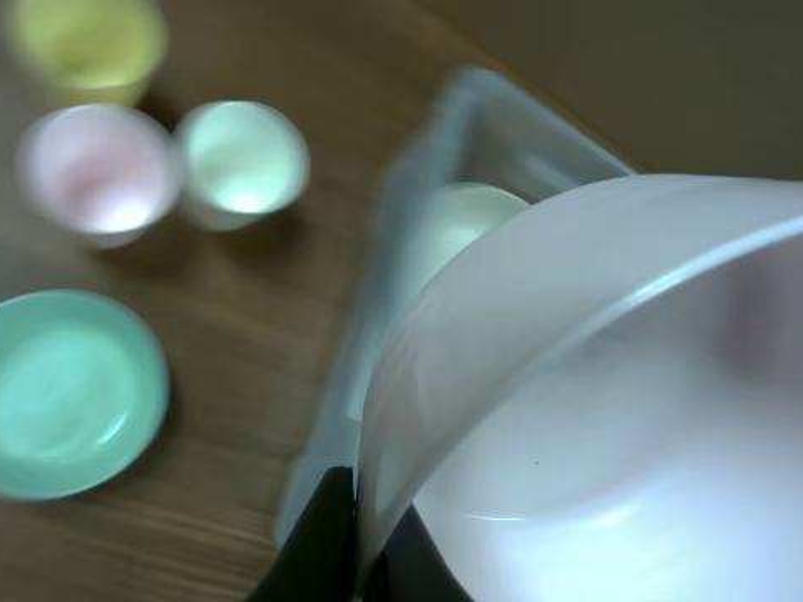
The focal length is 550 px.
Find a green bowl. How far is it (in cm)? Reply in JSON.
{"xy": [51, 373], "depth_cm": 35.2}
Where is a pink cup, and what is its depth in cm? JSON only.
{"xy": [99, 176], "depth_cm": 34.9}
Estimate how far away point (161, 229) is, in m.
0.399
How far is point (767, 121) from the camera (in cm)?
56.3
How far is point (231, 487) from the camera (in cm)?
39.2
